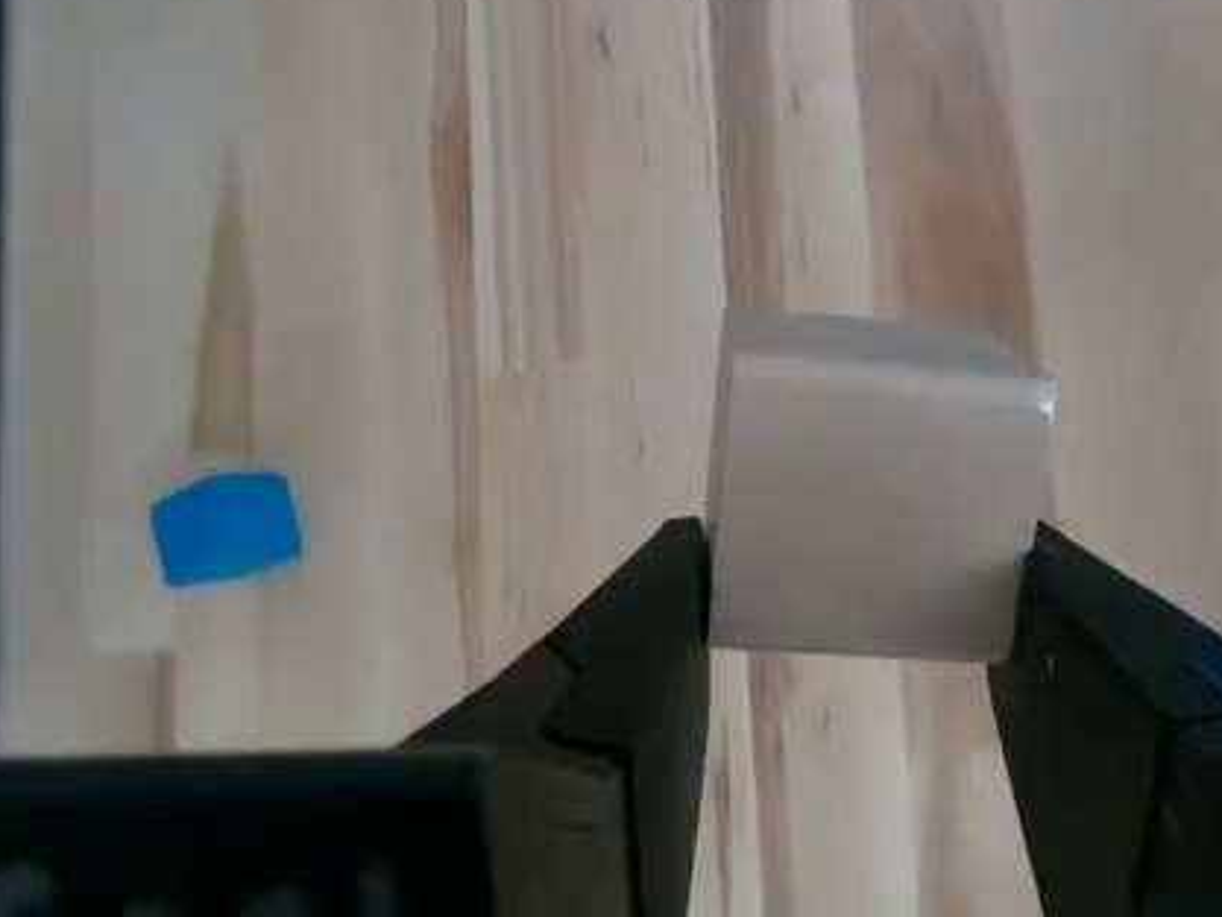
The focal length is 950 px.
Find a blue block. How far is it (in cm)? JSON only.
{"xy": [227, 534], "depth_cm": 30.9}
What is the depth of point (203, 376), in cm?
34.6
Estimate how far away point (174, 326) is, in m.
0.353
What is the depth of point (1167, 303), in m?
0.245
